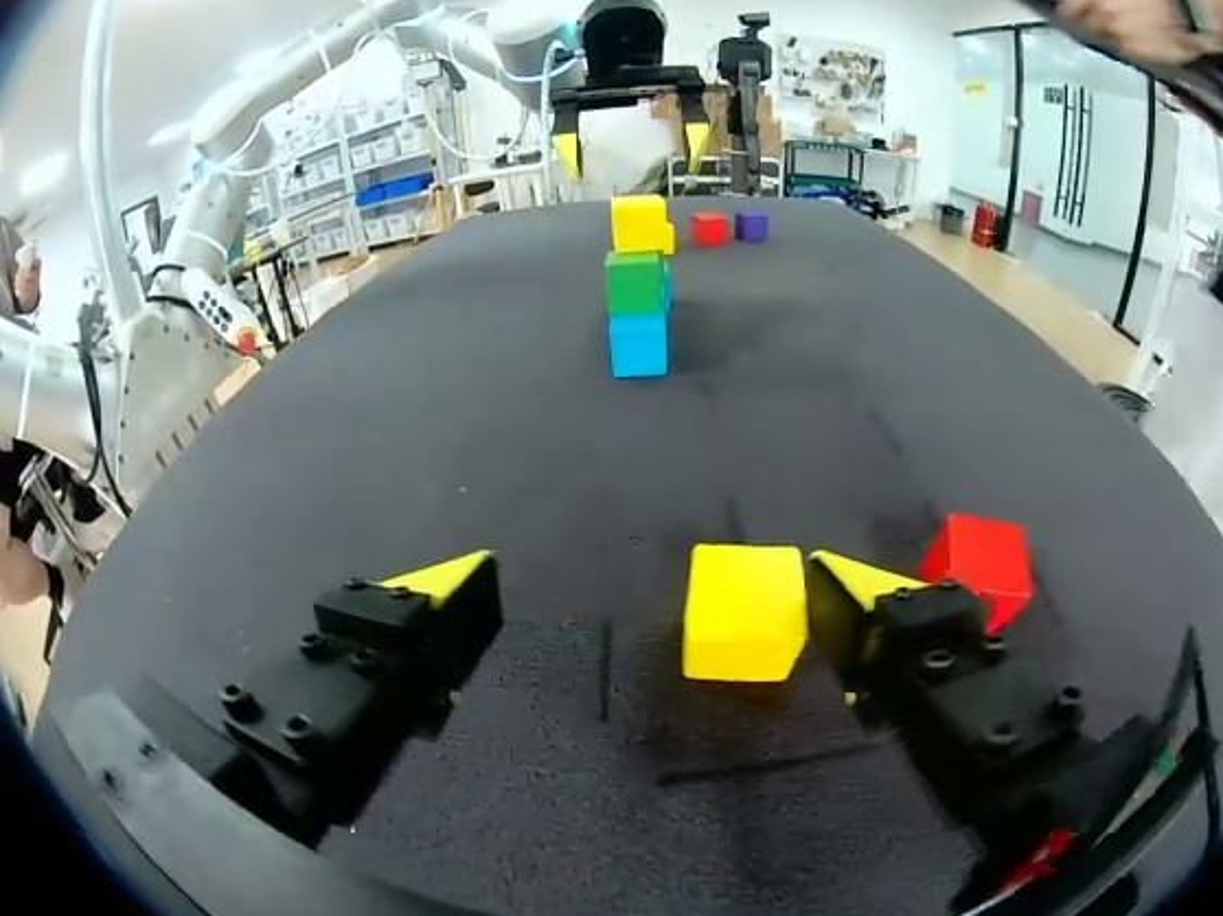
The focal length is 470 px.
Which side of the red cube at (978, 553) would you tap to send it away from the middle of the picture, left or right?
Left.
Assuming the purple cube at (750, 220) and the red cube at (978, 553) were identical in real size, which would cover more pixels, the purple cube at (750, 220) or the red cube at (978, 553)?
The red cube.
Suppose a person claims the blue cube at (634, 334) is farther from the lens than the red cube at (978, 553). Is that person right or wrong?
Right.
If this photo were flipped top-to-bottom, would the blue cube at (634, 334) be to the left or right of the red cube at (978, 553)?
Left.
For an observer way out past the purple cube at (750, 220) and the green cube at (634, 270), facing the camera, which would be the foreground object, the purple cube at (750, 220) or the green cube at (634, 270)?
The purple cube.
